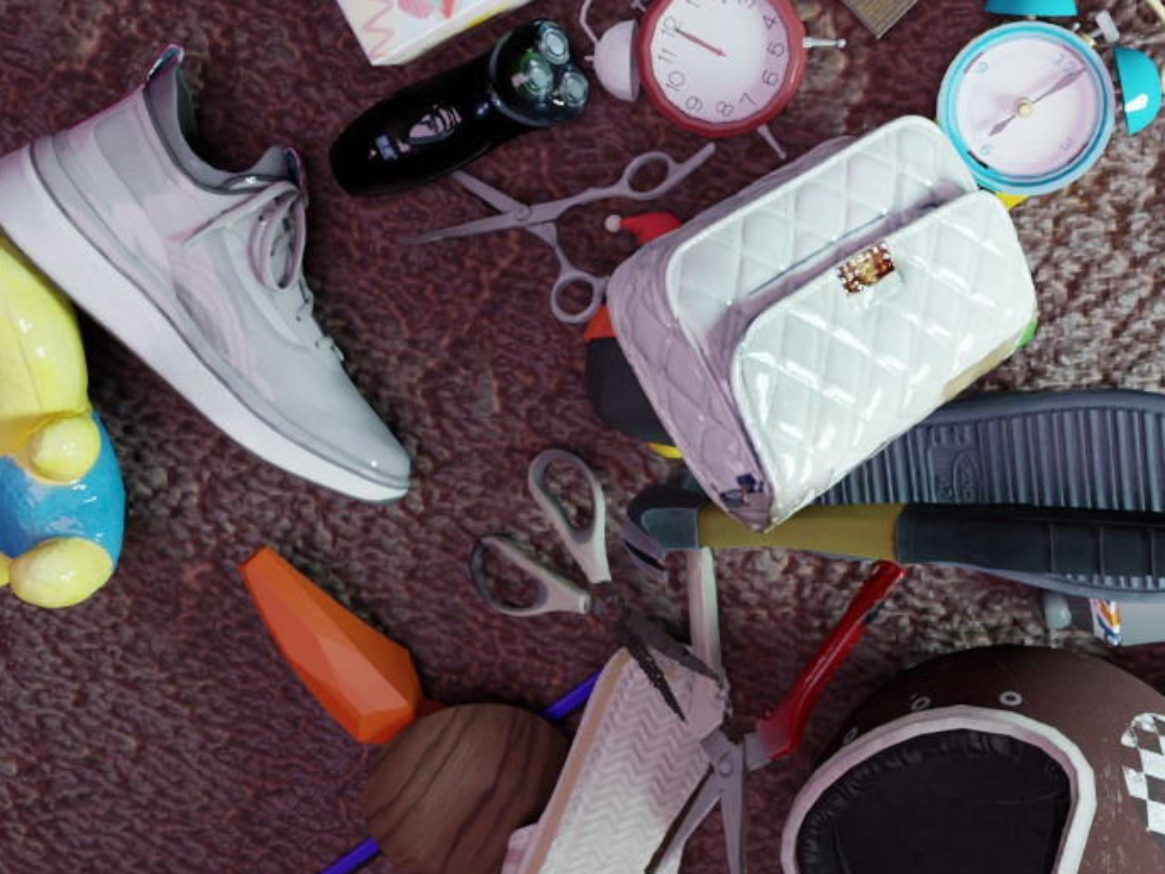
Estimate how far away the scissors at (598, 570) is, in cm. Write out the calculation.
Opposite edges: (528, 471), (685, 717)
Physical span parallel to the image plane ≈ 15.2 cm
Span in pixels = sqrt((685 - 528)^2 + (717 - 471)^2) = 292 px
Focal length ≈ 1550 px
Distance from the camera = focal length * physical span / span in pixels = 1550 * 15.2 / 292 = 80.7 cm
